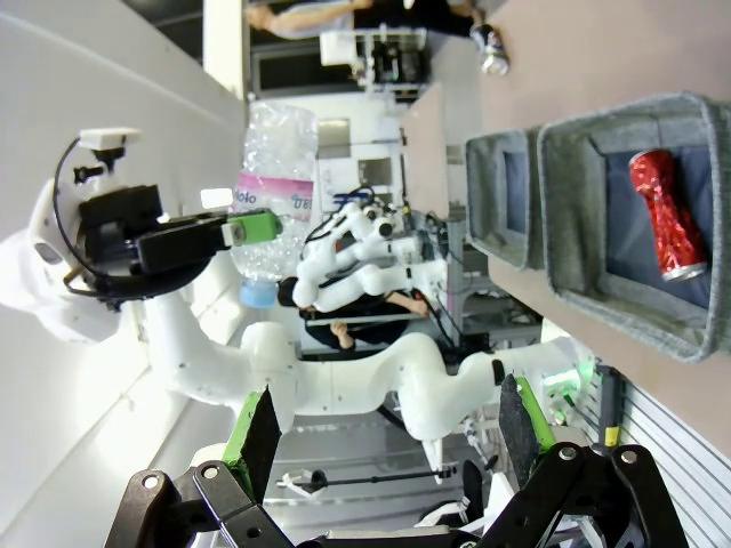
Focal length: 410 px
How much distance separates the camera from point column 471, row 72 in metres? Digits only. 3.30
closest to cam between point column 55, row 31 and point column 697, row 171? point column 697, row 171
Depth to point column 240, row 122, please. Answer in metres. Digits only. 5.78
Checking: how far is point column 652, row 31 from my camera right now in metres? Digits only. 0.31
